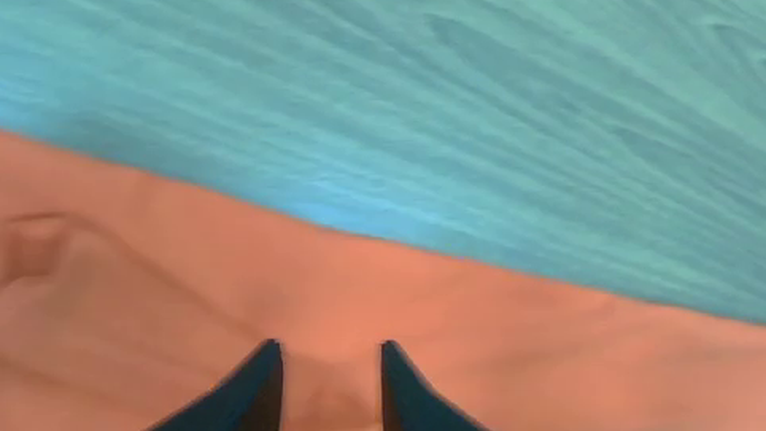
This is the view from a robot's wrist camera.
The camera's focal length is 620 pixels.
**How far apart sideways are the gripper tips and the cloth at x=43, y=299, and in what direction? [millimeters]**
95 left

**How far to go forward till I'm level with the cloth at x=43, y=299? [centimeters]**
4.0

